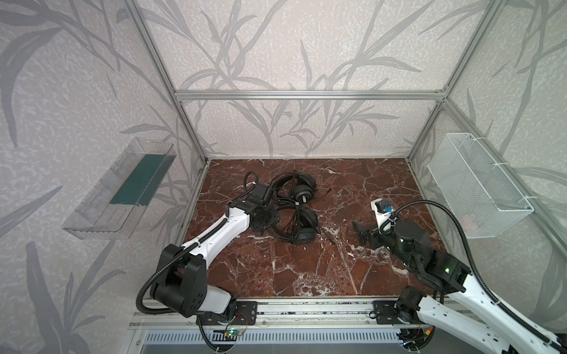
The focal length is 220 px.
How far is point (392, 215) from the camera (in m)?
0.56
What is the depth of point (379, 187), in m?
1.11
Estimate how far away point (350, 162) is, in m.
1.23
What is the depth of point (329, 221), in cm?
98.3
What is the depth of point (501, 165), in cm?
70.3
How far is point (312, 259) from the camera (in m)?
0.88
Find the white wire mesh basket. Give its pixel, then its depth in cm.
(486, 199), 64.1 cm
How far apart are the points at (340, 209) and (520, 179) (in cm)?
61.7
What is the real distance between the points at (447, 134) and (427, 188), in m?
0.42
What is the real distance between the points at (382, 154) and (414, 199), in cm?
33.2
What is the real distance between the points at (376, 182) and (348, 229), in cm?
32.4
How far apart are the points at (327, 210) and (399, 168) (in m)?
0.50
